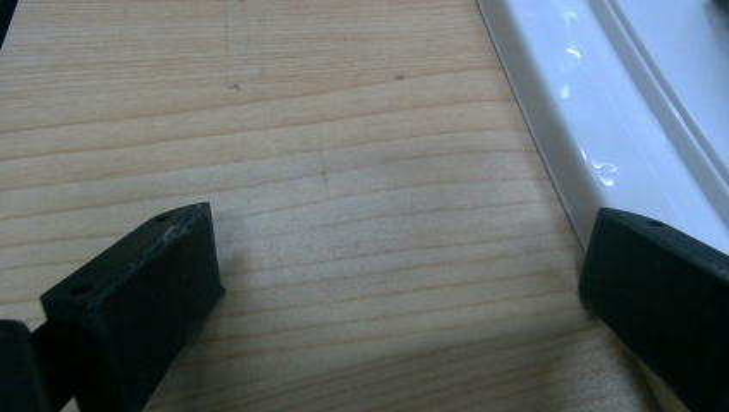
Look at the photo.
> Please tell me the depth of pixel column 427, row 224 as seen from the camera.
4.1 inches
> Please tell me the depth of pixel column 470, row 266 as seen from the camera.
3.9 inches
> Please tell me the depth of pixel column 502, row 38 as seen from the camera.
5.1 inches
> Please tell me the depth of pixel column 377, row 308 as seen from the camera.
3.7 inches
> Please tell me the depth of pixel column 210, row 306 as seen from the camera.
3.5 inches
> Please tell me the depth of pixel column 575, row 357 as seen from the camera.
3.5 inches
